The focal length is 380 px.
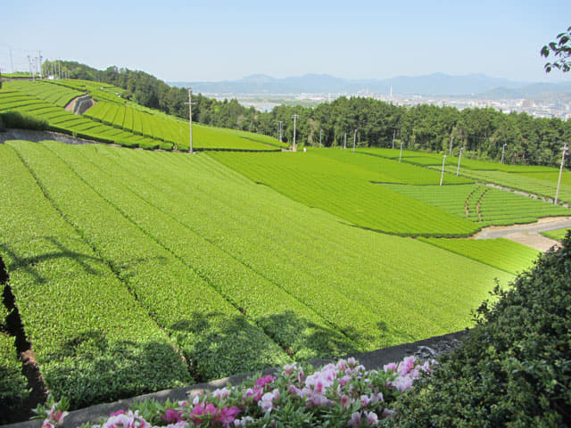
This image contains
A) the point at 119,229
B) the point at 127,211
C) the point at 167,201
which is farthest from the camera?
the point at 167,201

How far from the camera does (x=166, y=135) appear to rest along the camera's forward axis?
189 feet

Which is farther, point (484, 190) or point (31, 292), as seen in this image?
point (484, 190)

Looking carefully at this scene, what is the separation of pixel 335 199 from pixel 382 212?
206 inches

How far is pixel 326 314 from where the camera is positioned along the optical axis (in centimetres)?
982

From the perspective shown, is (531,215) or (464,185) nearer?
(531,215)

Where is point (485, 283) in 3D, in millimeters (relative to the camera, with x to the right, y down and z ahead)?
(11326, 3910, 21547)

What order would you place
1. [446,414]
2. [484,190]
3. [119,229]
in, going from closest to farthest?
[446,414]
[119,229]
[484,190]

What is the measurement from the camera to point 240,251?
13586 millimetres

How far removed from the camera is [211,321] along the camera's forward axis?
7891 millimetres

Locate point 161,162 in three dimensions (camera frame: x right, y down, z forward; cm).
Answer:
(-1113, -462, 3431)

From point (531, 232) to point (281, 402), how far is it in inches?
1865

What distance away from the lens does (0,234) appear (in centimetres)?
984

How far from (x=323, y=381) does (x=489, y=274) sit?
25012 mm

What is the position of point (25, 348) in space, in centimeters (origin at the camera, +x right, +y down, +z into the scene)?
(-460, 237, 674)

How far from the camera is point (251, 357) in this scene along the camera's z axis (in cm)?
670

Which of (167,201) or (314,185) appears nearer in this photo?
(167,201)

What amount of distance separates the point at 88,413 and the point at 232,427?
8.04 feet

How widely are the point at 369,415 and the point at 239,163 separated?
4779 centimetres

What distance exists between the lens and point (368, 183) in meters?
52.6

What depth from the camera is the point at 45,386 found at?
18.8 ft

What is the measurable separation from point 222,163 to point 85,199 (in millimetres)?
33812

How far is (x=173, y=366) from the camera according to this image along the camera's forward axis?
20.5 ft
